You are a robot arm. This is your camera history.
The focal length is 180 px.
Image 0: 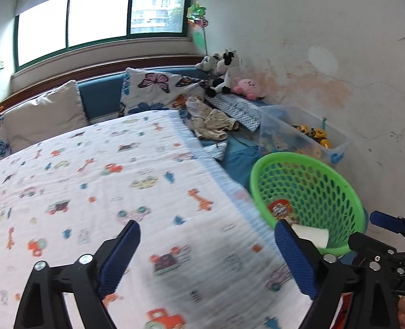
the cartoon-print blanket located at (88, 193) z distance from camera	10.9 inches
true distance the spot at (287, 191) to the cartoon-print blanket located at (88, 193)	18.4 inches
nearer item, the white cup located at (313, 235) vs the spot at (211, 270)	the spot at (211, 270)
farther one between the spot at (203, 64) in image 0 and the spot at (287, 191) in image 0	the spot at (203, 64) in image 0
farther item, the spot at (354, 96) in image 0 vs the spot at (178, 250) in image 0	the spot at (354, 96) in image 0
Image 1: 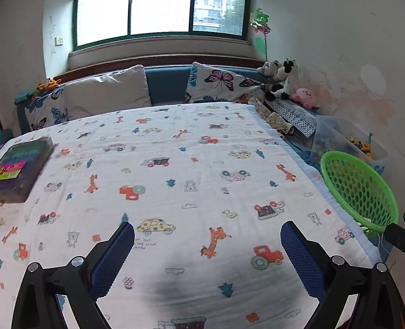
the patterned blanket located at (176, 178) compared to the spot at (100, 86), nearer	the patterned blanket located at (176, 178)
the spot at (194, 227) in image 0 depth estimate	9.6 inches
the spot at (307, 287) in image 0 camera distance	2.3 inches
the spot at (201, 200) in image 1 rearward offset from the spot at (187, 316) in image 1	5.4 inches
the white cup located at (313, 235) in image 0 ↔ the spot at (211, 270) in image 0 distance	9.1 inches
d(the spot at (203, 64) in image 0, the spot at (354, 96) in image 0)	42.8 inches
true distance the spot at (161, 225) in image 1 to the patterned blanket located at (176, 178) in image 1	3.8 inches
